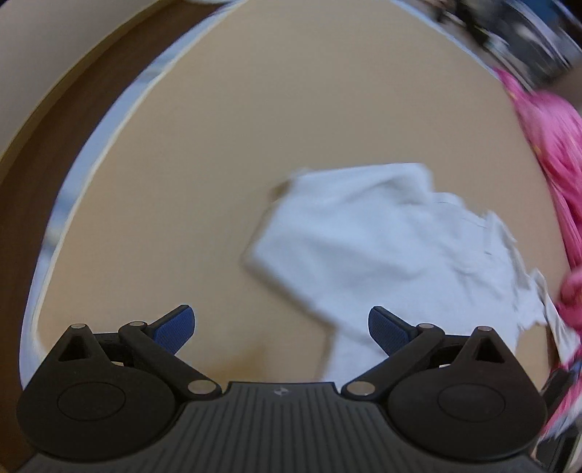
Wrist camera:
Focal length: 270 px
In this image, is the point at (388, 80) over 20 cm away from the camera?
Yes
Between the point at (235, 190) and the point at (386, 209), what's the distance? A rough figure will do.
21 cm
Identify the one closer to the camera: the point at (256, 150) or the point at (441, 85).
The point at (256, 150)
